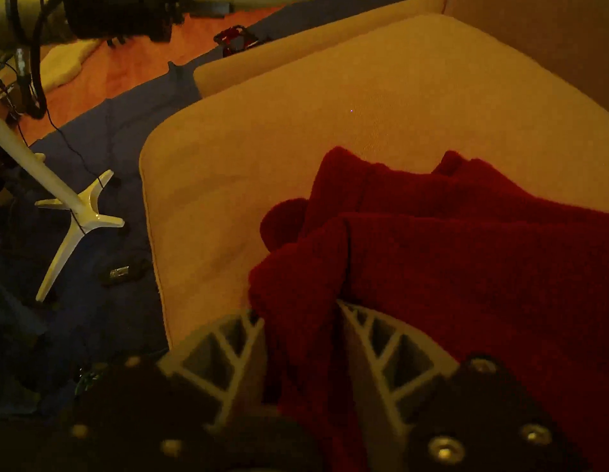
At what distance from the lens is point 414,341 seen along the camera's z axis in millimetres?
86

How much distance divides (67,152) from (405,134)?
2062 millimetres

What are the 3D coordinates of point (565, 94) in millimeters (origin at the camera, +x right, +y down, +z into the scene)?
(386, -206, 385)

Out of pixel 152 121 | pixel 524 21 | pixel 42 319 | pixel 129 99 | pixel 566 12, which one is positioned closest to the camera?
pixel 566 12

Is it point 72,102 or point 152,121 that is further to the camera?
point 72,102

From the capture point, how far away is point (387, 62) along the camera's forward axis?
47.5 cm

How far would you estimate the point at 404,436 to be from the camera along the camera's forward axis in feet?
0.193

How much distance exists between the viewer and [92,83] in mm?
2153

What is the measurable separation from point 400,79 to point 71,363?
1297 millimetres

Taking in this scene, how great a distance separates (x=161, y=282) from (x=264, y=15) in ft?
8.302

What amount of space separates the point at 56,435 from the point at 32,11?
254mm

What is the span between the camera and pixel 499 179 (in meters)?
0.241

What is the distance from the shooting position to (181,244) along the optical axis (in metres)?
0.373

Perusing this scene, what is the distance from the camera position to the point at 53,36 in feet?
0.575

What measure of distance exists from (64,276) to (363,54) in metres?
1.396

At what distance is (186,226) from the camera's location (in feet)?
1.249

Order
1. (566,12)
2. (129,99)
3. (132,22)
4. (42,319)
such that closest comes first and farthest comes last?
(132,22) < (566,12) < (42,319) < (129,99)

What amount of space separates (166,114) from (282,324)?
1857mm

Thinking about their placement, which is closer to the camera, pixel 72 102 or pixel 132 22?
pixel 132 22

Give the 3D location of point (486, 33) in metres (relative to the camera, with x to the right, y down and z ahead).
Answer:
(0.353, -0.387, 0.519)

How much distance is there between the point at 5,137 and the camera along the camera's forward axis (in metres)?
0.901

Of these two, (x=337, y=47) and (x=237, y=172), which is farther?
(x=337, y=47)

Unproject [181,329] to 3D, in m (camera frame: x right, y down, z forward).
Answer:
(-0.132, 0.101, 0.329)
